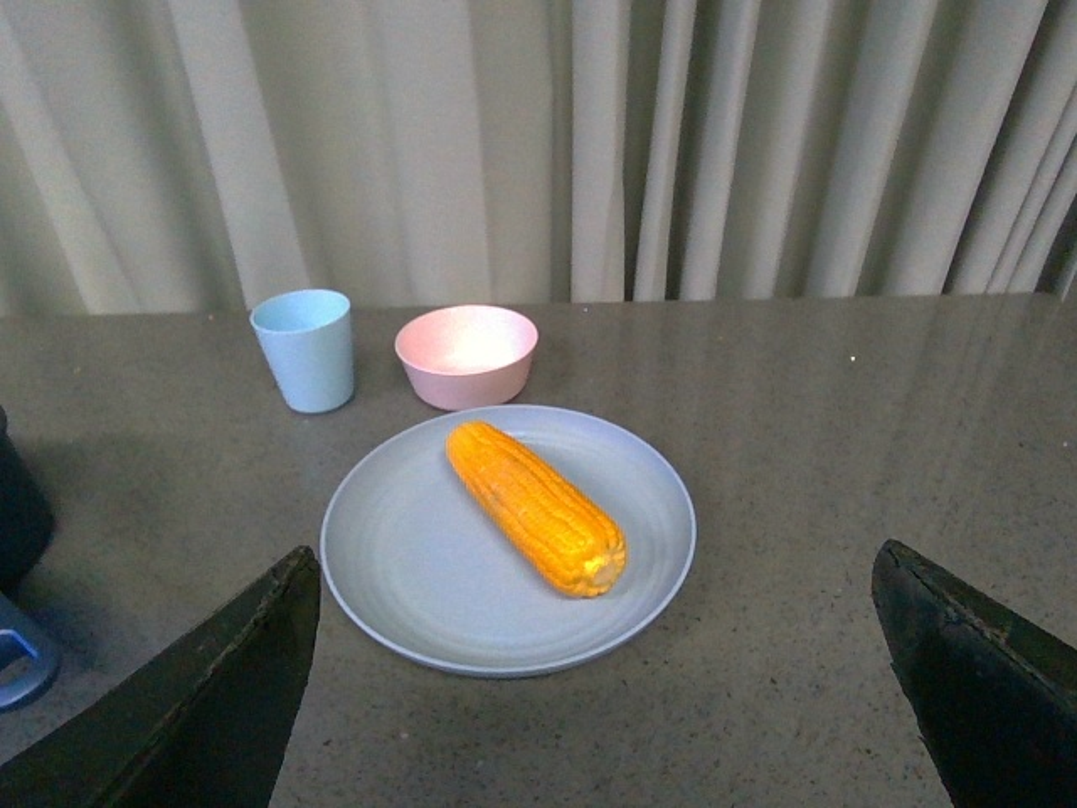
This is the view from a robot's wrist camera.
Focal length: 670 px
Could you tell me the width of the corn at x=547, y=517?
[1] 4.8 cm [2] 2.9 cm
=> 1
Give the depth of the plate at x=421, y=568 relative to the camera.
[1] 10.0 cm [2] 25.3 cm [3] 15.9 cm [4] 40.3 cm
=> 4
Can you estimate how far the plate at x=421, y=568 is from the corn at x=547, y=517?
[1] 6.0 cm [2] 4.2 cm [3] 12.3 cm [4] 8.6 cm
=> 4
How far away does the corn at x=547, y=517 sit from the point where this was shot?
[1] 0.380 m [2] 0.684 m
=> 1
